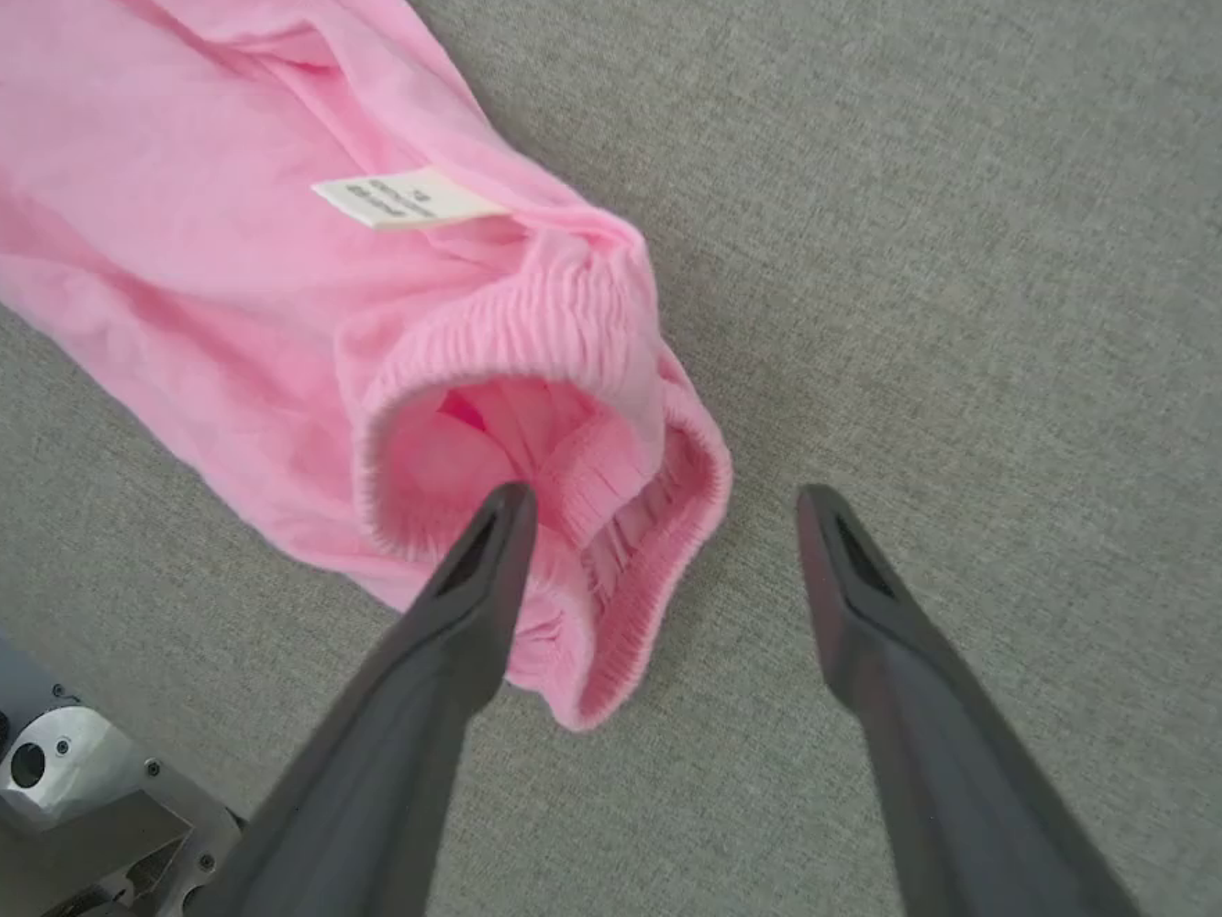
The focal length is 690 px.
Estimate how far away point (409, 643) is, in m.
0.075
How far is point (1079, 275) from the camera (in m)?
0.184
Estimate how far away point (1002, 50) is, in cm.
19.2
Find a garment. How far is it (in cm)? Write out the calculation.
Pixel: (107, 79)
Edge pixels: (125, 404), (430, 39)
Size in the image = √((430 − 125)² + (404 − 39)²) = 476 px
Actual size ≈ 12.8 cm
Depth = focal length × actual size ÷ size in the image = 690 × 12.8 ÷ 476 = 18.6 cm
